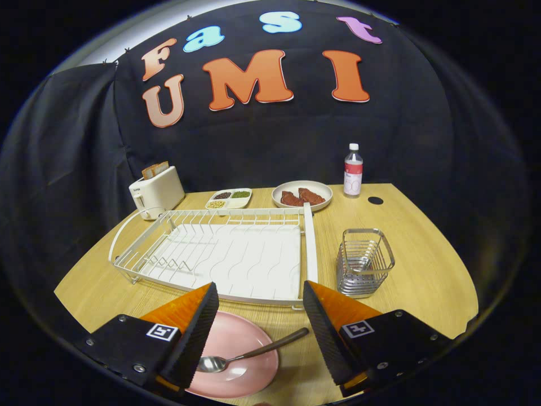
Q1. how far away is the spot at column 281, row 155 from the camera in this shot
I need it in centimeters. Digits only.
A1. 72.6

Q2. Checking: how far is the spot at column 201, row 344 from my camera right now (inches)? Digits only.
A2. 2.8

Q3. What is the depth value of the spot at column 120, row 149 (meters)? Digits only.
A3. 0.755

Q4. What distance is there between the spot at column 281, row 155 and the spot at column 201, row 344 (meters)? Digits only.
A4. 0.731

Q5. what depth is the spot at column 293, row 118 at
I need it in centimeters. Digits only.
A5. 63.2

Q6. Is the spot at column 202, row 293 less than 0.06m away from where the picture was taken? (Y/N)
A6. N

